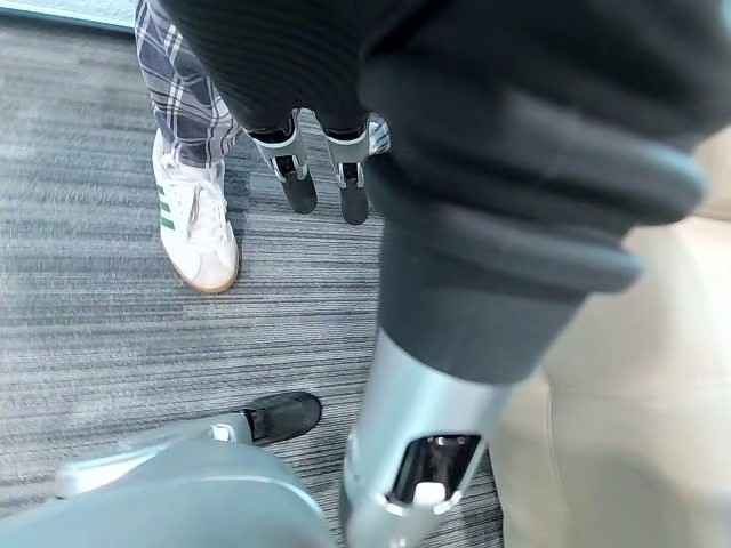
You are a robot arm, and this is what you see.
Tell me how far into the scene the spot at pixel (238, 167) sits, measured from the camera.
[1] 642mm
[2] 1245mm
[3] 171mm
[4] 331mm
[1]
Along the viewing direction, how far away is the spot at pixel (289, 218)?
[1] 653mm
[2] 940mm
[1]
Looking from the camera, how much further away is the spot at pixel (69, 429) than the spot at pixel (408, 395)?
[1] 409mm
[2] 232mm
[1]
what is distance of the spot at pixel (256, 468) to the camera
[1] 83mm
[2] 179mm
[2]
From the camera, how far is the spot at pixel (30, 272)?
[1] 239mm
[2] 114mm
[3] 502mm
[3]
